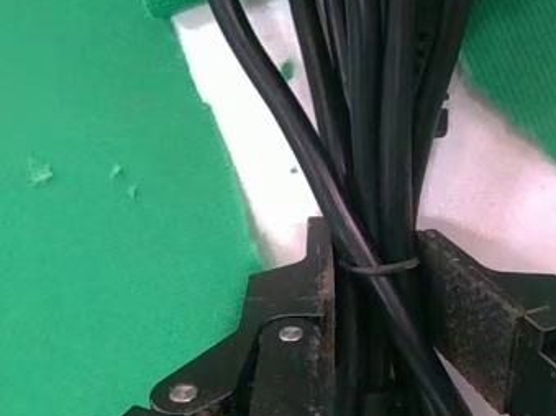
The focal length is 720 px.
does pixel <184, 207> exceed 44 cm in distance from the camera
No
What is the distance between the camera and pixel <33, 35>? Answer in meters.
0.209 m
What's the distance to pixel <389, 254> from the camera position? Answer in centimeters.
14.7 cm
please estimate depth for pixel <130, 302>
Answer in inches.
8.0 in
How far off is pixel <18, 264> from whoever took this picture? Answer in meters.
0.217 m
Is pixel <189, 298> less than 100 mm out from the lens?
No
